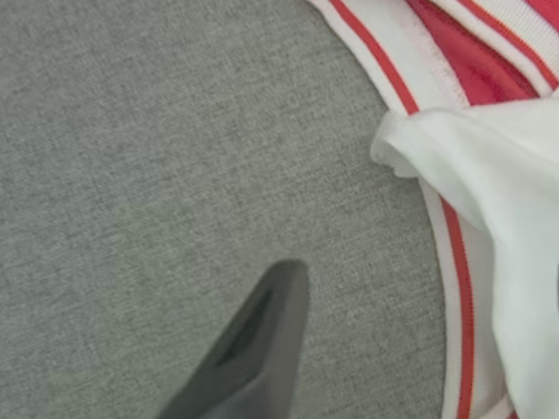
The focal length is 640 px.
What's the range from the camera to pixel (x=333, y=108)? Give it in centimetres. It's 18.8 cm away.
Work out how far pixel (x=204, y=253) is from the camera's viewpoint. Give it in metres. 0.187 m or so.
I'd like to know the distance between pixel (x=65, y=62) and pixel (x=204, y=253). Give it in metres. Looks like 0.069 m.
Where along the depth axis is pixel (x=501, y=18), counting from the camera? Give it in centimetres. The depth is 17.9 cm.
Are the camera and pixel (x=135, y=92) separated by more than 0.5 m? no
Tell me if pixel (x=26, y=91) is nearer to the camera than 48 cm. yes
